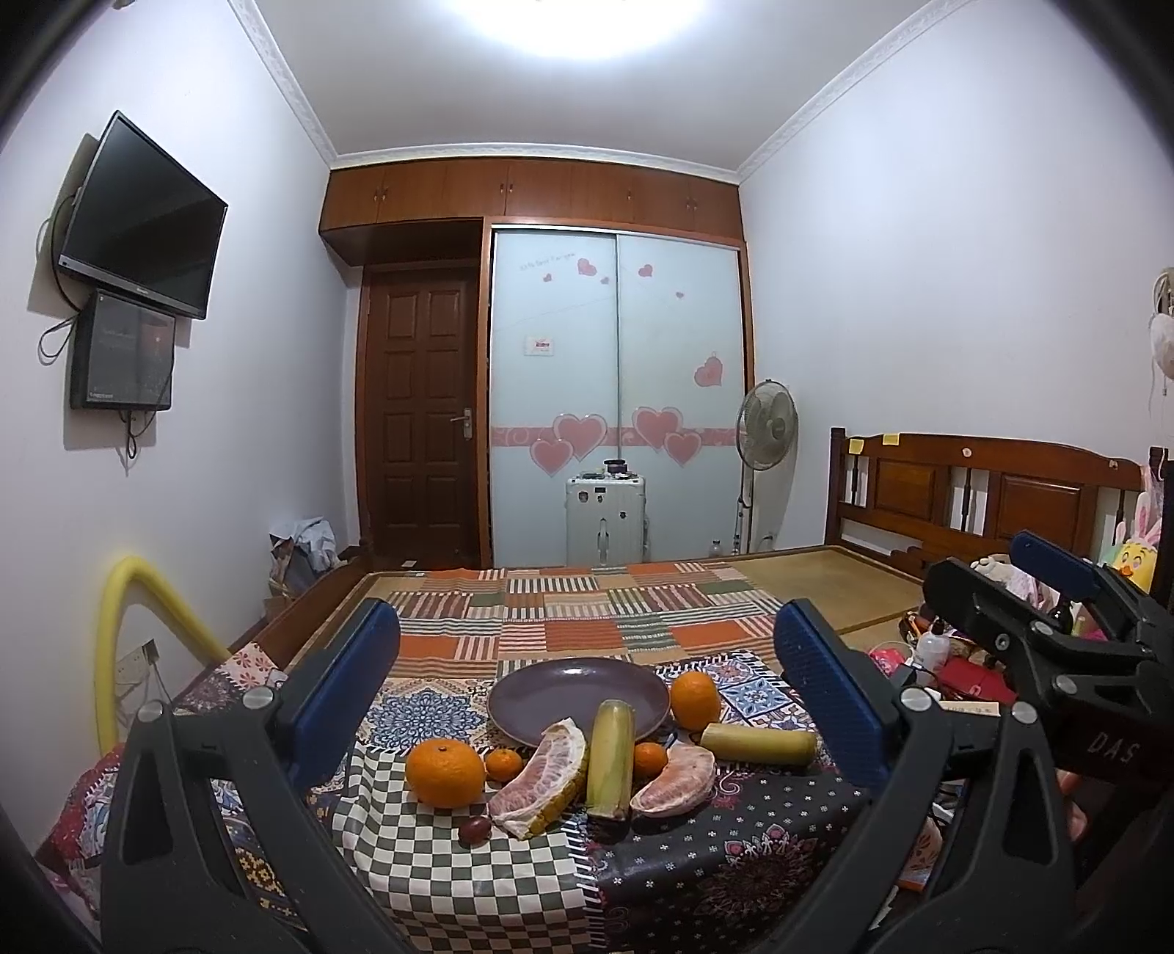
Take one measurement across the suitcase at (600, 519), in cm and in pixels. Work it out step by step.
Physical size: about 35.5 cm
Endpoints: (566, 519), (644, 519)
Size in pixels = 644 - 566 = 78 px
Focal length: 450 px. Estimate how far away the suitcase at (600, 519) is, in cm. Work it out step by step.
Depth = focal length * physical size / size in pixels = 450 * 35.5 / 78 = 204.8 cm
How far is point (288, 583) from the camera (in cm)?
162.2
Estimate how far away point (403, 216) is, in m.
2.054
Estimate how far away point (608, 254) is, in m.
2.299
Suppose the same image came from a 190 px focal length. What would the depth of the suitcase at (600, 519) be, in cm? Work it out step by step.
Depth = focal length * physical size / size in pixels = 190 * 35.5 / 78 = 86.5 cm
